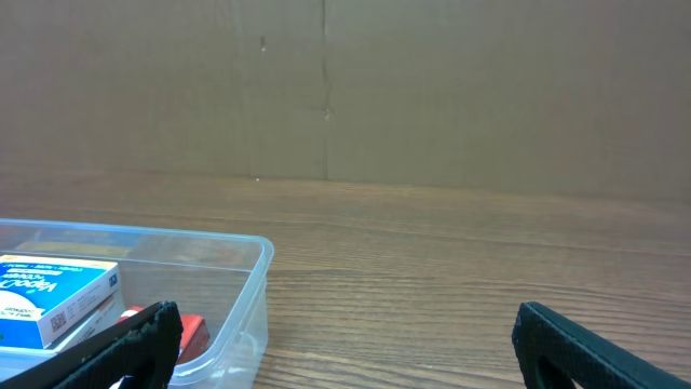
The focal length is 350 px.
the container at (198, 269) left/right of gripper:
Left.
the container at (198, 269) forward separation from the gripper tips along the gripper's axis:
18.2 centimeters.
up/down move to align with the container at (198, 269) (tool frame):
12.0 centimeters down.
